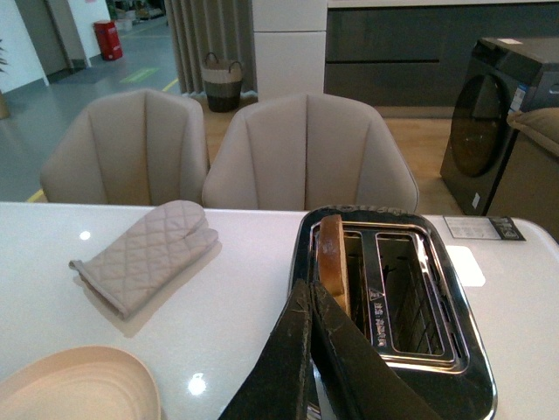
- Could you check which is nearer to the camera, the point at 60,366 or the toaster at 410,302?
- The toaster at 410,302.
- Taking 0.2 m as the threshold, is the bread at 331,259 beyond it from the camera?
- Yes.
- Any idea how far the point at 357,277 is from the toaster at 410,302?
- About 0.059 m.
